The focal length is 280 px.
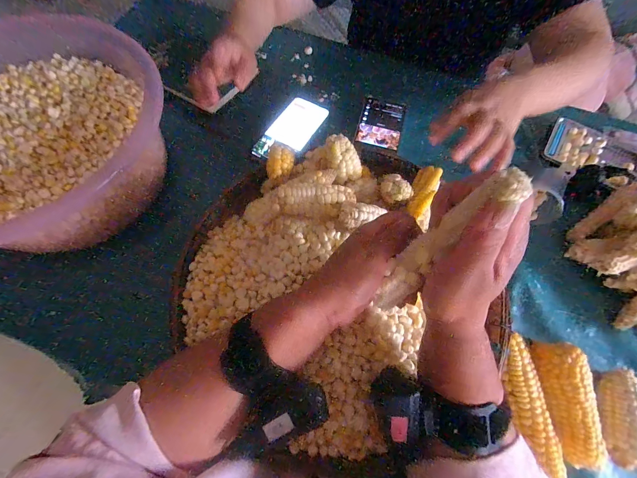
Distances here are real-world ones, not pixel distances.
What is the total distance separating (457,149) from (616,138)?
0.42m

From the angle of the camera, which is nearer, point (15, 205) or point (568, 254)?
point (15, 205)

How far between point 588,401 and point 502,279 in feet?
0.84

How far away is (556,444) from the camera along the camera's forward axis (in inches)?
11.39

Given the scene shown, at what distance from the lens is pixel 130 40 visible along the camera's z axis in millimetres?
384

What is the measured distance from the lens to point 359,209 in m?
0.30

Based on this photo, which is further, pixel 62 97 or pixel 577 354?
pixel 62 97

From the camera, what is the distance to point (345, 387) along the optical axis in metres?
0.27

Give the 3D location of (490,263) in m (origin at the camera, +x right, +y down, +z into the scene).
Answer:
(0.102, 0.014, 0.167)

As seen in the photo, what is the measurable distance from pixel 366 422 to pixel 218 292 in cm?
20.1

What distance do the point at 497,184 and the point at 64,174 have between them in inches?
17.78

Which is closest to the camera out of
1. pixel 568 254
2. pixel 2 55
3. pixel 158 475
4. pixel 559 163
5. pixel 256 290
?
pixel 158 475

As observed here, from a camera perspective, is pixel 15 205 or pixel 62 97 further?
pixel 62 97

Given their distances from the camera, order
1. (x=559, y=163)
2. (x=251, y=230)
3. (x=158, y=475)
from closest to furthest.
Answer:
(x=158, y=475)
(x=251, y=230)
(x=559, y=163)

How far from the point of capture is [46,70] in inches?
15.62

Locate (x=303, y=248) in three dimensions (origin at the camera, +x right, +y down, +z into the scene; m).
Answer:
(-0.017, 0.011, 0.319)

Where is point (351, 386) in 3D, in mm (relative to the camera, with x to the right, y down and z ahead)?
(31, 142, 272)

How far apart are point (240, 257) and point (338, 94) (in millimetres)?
384

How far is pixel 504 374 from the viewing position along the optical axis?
1.039ft

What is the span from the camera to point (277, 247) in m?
0.33

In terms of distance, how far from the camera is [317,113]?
19.82 inches

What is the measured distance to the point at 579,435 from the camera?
0.956ft

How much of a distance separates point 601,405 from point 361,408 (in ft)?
0.93
